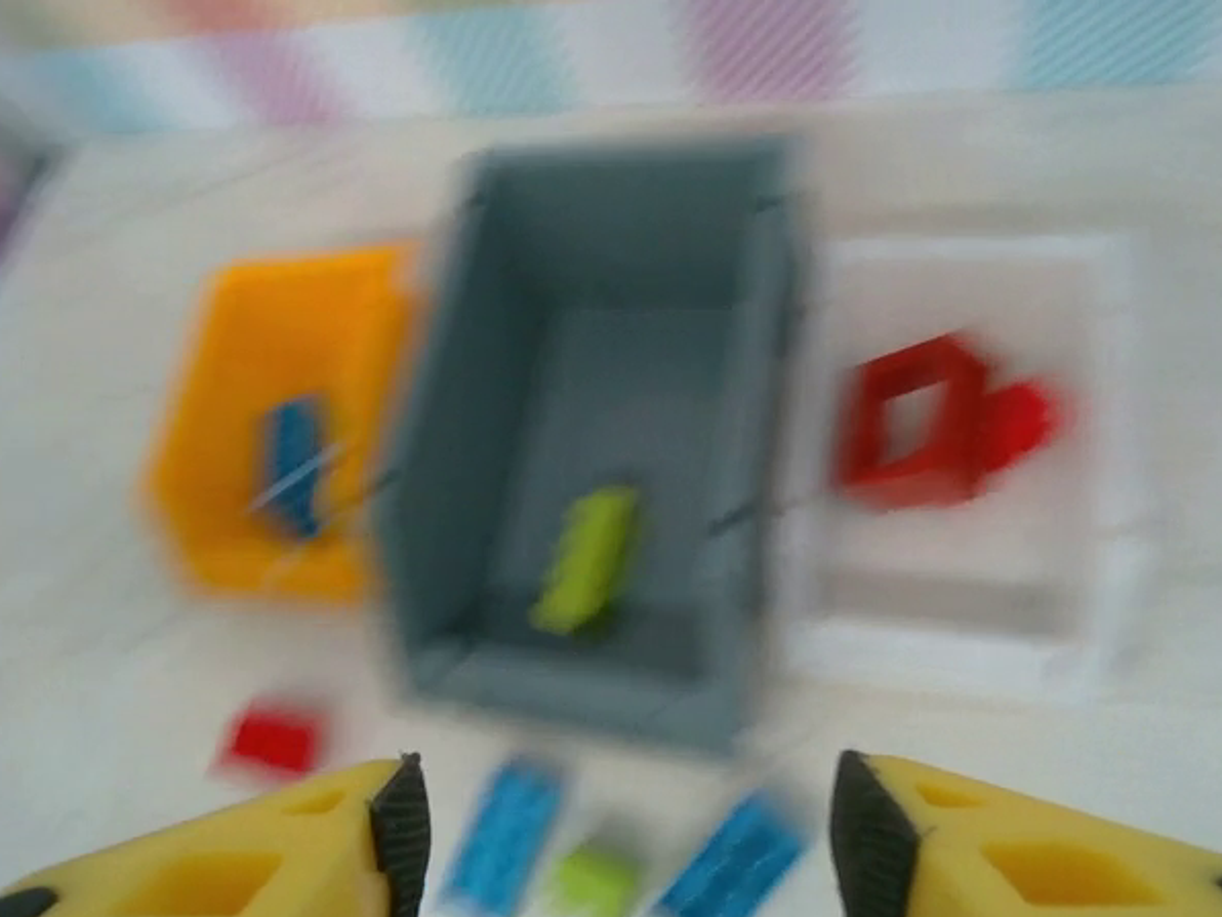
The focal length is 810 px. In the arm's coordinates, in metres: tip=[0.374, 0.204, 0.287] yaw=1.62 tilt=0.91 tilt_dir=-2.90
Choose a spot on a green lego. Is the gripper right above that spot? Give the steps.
Green lego: at (595, 881)
Going straight down, the gripper lands at: (781, 842)
Error right in the picture ≈ -0.075 m
Error up in the picture ≈ -0.013 m
Picture right, in the arm's axes = (cos(yaw), sin(yaw)) = (cos(1.62), sin(1.62)) = (-0.049, 0.999)
Picture up, in the arm's axes = (-sin(yaw), cos(yaw)) = (-0.999, -0.049)
Move = error right × picture right + error up × picture up = -0.075 × (-0.049, 0.999) + (-0.013) × (-0.999, -0.049) = (0.017, -0.074) m
Target = tip + move = (0.374, 0.204) + (0.017, -0.074) = (0.391, 0.130) m
Length of the move = √(0.017² + (-0.074)²) = 0.076 m
Lined up (within 0.02 m)? 0.076 ≥ 0.02, so no
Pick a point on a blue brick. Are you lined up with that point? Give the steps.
Blue brick: at (737, 870)
Going straight down, the gripper lands at: (781, 842)
Error right in the picture ≈ -0.019 m
Error up in the picture ≈ -0.010 m
Picture right, in the arm's axes = (cos(yaw), sin(yaw)) = (cos(1.62), sin(1.62)) = (-0.049, 0.999)
Picture up, in the arm's axes = (-sin(yaw), cos(yaw)) = (-0.999, -0.049)
Move = error right × picture right + error up × picture up = -0.019 × (-0.049, 0.999) + (-0.010) × (-0.999, -0.049) = (0.011, -0.018) m
Target = tip + move = (0.374, 0.204) + (0.011, -0.018) = (0.385, 0.186) m
Length of the move = √(0.011² + (-0.018)²) = 0.021 m
Lined up (within 0.02 m)? 0.021 ≥ 0.02, so no
